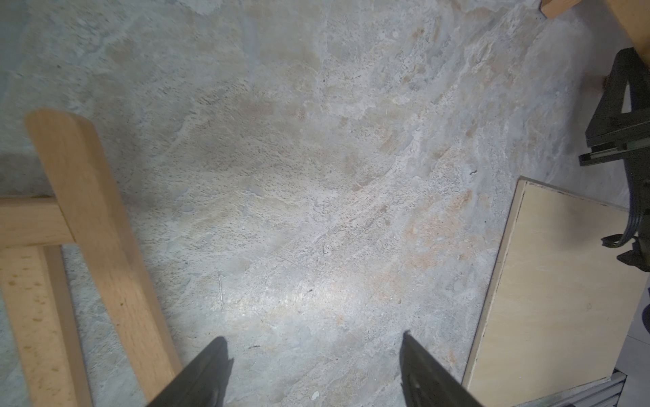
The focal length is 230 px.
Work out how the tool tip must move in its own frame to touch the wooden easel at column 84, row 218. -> 4.3in to the left, 1.5in up, 1.3in forward
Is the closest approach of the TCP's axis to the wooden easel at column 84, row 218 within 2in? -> Nope
